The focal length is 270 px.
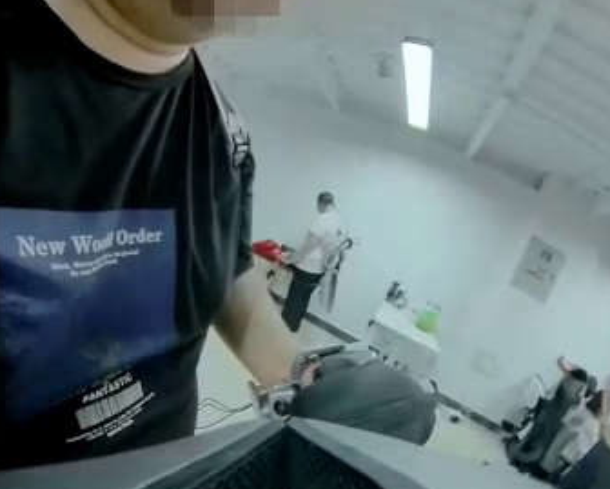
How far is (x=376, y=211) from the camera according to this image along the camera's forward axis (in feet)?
10.943

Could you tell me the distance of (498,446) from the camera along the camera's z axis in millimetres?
2214

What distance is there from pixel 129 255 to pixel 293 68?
3859 mm

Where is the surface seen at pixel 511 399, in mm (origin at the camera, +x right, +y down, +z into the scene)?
(2495, 1724, 2519)

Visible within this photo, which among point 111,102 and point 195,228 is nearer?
point 111,102

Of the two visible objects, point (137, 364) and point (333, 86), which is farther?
point (333, 86)

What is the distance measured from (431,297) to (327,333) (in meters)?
1.364

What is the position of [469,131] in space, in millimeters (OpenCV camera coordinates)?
(1860, -1319, 2852)

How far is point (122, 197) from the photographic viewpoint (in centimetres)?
17.3

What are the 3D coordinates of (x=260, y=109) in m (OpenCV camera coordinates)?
(-0.633, -2.008, 3.917)

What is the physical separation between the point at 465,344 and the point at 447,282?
751 millimetres

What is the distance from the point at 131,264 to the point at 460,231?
11.144ft

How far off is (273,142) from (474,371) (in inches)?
154.55

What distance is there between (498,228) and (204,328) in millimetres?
3462

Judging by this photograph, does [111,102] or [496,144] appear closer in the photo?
[111,102]

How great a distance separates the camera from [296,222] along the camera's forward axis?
366.5cm

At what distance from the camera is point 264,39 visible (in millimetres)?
2817

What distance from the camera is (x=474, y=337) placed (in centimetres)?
277.3

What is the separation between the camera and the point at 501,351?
2.630 meters

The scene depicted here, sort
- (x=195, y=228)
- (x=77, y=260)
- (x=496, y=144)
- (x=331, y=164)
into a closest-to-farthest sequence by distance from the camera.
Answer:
(x=77, y=260)
(x=195, y=228)
(x=496, y=144)
(x=331, y=164)

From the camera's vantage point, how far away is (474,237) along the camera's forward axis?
291.3 cm

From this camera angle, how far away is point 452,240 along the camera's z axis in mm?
2999

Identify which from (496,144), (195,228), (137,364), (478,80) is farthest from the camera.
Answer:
(496,144)
